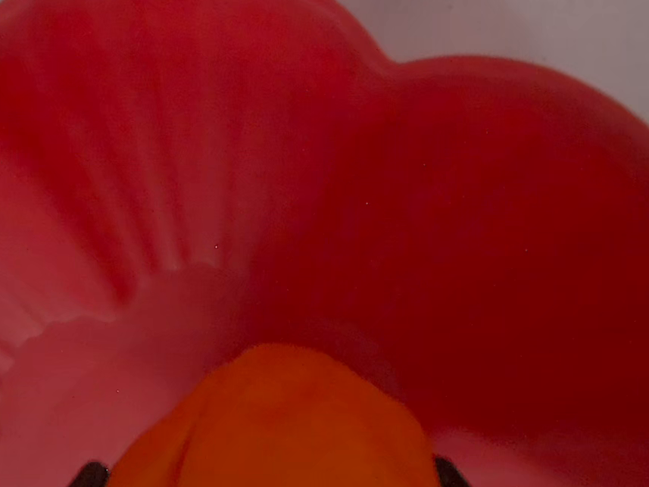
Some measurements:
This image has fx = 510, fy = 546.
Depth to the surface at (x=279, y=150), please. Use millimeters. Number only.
114
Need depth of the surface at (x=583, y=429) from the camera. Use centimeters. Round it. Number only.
12
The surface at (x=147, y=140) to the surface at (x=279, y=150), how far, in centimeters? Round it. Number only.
3
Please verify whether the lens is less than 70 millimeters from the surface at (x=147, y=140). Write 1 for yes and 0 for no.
0
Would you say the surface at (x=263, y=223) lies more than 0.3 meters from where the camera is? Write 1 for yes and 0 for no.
0
